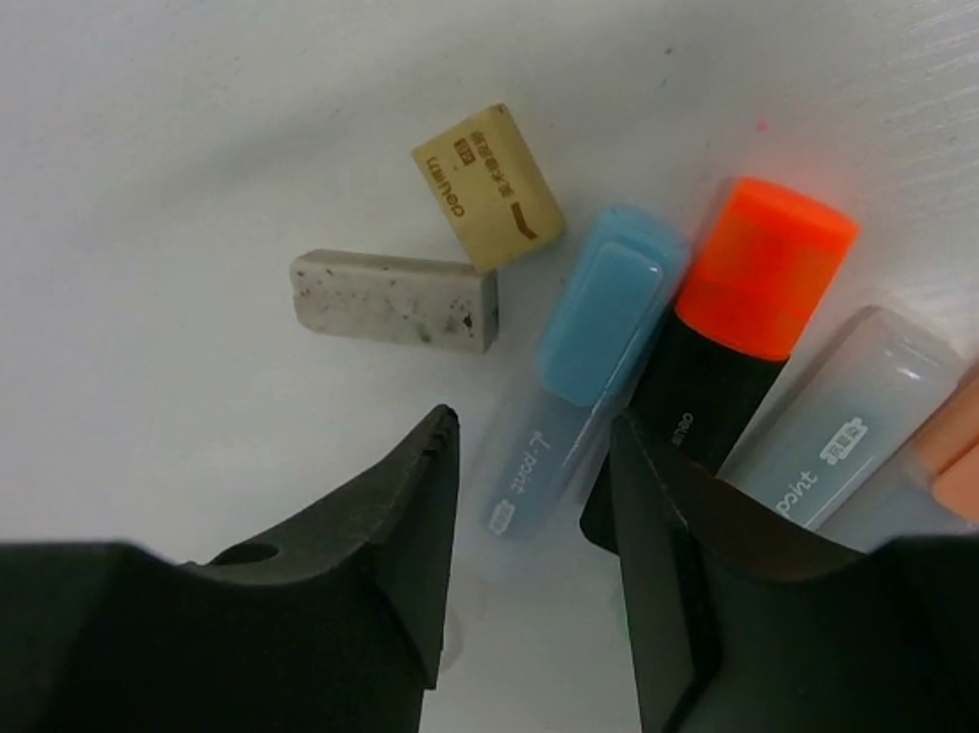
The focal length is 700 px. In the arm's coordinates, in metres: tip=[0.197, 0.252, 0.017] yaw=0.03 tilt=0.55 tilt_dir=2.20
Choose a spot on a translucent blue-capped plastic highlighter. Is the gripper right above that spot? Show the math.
Translucent blue-capped plastic highlighter: pixel (589, 318)
Going straight down, the gripper lands at: (558, 387)
Error right in the picture ~ 0.008 m
Error up in the picture ~ 0.019 m
Picture right, in the arm's axes = (cos(yaw), sin(yaw)) = (cos(0.03), sin(0.03)) = (1.000, 0.030)
Picture up, in the arm's axes = (-sin(yaw), cos(yaw)) = (-0.030, 1.000)
Move = error right * picture right + error up * picture up = 0.008 * (1.000, 0.030) + 0.019 * (-0.030, 1.000) = (0.007, 0.019) m
Target = tip + move = (0.197, 0.252) + (0.007, 0.019) = (0.204, 0.271) m
Length of the move = sqrt(0.007**2 + 0.019**2) = 0.02025 m
Lined up (within 0.02 m)? 0.02025 >= 0.02, so no
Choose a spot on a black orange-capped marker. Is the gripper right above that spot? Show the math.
Black orange-capped marker: pixel (766, 265)
Going straight down, the gripper lands at: (558, 387)
Error right in the picture ~ 0.044 m
Error up in the picture ~ 0.034 m
Picture right, in the arm's axes = (cos(yaw), sin(yaw)) = (cos(0.03), sin(0.03)) = (1.000, 0.030)
Picture up, in the arm's axes = (-sin(yaw), cos(yaw)) = (-0.030, 1.000)
Move = error right * picture right + error up * picture up = 0.044 * (1.000, 0.030) + 0.034 * (-0.030, 1.000) = (0.043, 0.035) m
Target = tip + move = (0.197, 0.252) + (0.043, 0.035) = (0.240, 0.287) m
Length of the move = sqrt(0.043**2 + 0.035**2) = 0.055 m
Lined up (within 0.02 m)? 0.055 >= 0.02, so no
